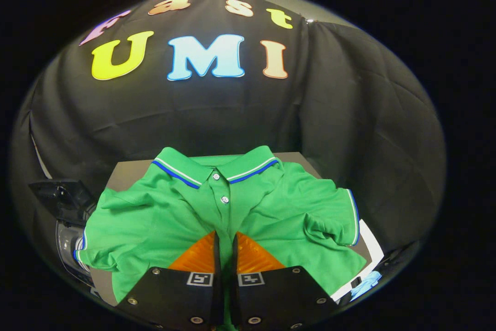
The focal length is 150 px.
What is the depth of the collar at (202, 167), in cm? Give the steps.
True size ~ 15.7 cm
Edges: (161, 168), (270, 166)
Apparent size = sqrt((270 - 161)**2 + (168 - 166)**2) = 109 px
Depth = focal length * true size / apparent size = 150 * 15.7 / 109 = 21.6 cm
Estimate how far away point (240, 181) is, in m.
0.199
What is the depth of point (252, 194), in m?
0.185
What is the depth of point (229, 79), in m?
0.575
